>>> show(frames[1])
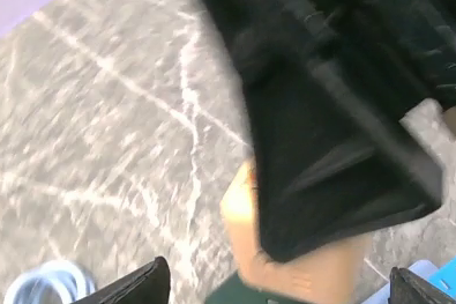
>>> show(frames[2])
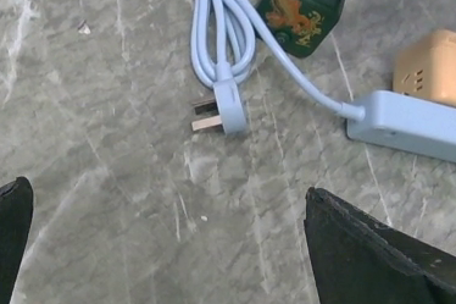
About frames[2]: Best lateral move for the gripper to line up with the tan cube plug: right.
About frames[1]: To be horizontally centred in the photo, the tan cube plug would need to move left.
